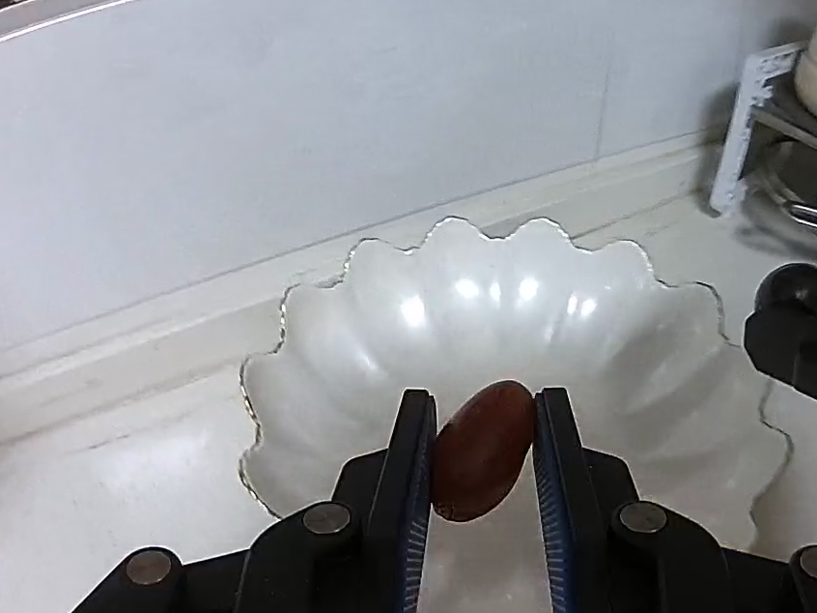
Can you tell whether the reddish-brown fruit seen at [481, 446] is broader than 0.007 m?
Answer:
Yes
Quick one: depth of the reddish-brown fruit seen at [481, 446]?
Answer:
0.108 m
